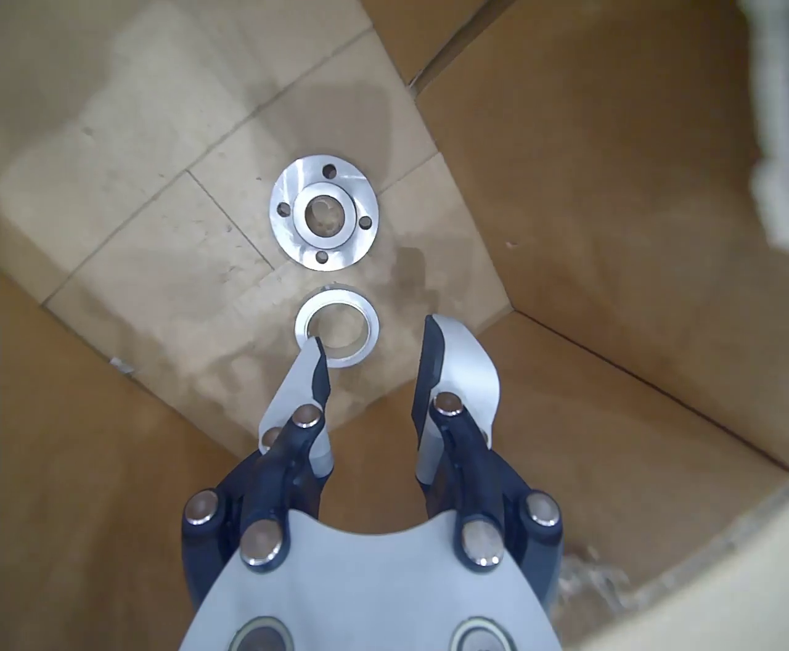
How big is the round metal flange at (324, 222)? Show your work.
Physical size: about 5.9 cm
Endpoints: (317, 155), (330, 270)
Apparent size = sqrt((330 - 317)^2 + (270 - 155)^2) = 116 px
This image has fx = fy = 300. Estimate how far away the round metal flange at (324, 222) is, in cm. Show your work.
Depth = focal length * physical size / apparent size = 300 * 5.9 / 116 = 15.3 cm
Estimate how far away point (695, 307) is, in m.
0.07
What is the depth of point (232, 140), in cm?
13.8
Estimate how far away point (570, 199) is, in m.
0.09
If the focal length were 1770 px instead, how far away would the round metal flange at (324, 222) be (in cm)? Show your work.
Depth = focal length * physical size / apparent size = 1770 * 5.9 / 116 = 90.0 cm
